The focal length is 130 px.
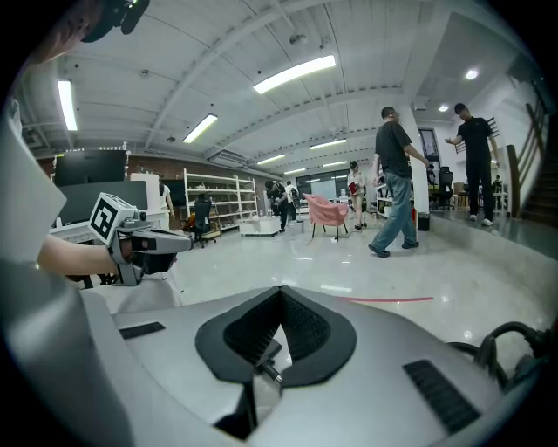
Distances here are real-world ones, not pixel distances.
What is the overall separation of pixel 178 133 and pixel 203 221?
8.113 feet

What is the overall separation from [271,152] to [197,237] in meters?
4.094

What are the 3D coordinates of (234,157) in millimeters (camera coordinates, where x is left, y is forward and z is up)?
(1724, 4337, 2346)

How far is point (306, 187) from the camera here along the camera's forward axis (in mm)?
5408

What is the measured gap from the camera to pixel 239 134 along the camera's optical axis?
320.8 cm

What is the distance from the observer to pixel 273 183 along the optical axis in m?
3.155

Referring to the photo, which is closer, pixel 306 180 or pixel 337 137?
pixel 337 137

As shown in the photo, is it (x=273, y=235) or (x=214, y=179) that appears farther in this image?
(x=214, y=179)

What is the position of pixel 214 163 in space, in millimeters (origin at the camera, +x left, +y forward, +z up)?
(2572, 4447, 2232)

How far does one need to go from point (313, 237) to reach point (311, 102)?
2885 mm

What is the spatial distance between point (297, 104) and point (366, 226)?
324.3 cm

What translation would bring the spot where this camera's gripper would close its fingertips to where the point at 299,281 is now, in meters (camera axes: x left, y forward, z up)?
(-0.166, 1.007, -0.476)

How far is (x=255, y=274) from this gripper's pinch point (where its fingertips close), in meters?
1.341

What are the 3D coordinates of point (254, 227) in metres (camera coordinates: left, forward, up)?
(0.684, 3.222, -0.125)

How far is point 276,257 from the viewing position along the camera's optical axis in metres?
1.731

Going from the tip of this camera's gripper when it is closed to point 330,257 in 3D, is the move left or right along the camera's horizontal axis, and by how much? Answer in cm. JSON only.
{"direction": "right", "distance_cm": 61.0}

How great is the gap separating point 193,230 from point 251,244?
1.336m

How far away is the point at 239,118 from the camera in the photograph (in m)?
2.608

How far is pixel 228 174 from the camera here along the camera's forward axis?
5044 millimetres

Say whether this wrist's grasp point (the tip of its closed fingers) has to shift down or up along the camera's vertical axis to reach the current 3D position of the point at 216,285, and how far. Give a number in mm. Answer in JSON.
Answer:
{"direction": "down", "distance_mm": 556}

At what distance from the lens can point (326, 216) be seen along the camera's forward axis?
2.204 m

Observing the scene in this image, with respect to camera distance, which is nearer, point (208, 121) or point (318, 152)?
point (208, 121)

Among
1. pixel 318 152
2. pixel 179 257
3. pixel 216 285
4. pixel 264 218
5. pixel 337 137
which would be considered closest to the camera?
pixel 216 285

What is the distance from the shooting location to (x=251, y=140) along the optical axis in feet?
12.393

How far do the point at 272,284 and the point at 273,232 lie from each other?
194.7cm

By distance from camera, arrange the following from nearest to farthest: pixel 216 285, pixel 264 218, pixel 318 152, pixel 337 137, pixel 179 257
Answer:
pixel 216 285 < pixel 179 257 < pixel 264 218 < pixel 337 137 < pixel 318 152

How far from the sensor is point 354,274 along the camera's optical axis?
3.539ft
